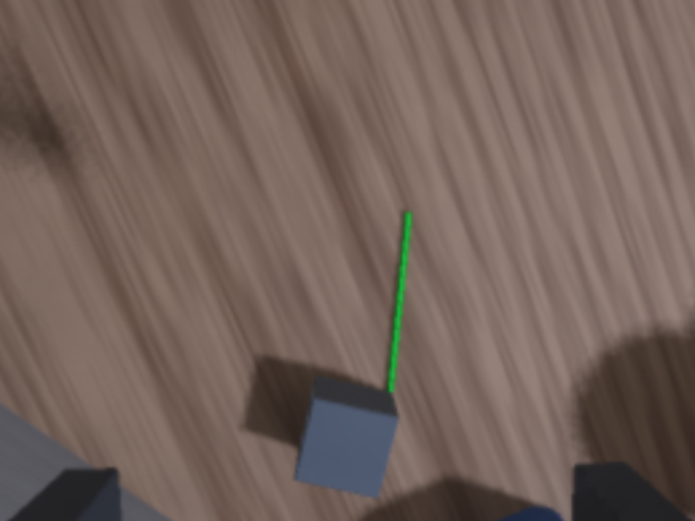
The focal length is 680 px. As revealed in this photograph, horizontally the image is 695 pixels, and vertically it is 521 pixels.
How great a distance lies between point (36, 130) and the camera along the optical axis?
0.952ft

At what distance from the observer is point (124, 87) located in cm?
28.9

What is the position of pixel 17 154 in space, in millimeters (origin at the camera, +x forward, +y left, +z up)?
(291, 140, 45)

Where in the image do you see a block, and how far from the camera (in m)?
(347, 436), 0.269 m

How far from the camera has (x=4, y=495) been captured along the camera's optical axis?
0.824 feet

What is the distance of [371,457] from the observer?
0.270 m

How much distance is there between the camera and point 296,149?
0.960 ft

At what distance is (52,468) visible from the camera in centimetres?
28.4

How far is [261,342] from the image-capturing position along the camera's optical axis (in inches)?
11.83

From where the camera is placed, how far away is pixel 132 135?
291mm
